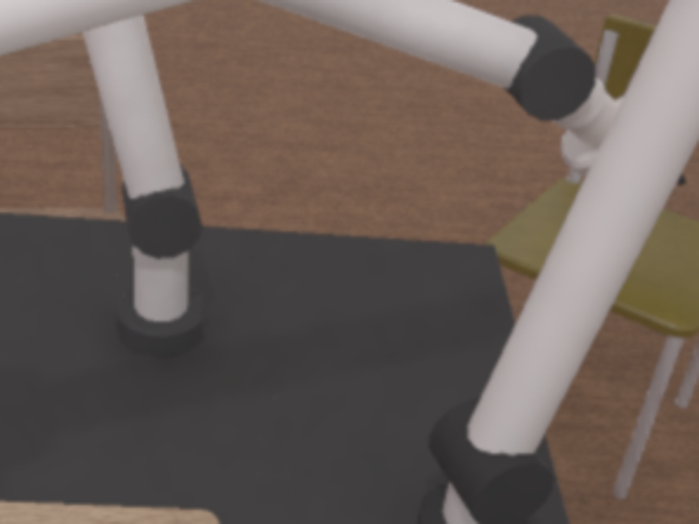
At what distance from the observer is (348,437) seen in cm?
96.4

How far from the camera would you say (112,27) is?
0.837 metres

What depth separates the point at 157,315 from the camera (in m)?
1.018

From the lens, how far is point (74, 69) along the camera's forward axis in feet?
6.334

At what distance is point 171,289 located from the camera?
3.296ft

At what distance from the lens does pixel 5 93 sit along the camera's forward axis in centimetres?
192.8

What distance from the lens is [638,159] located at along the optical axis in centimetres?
67.1
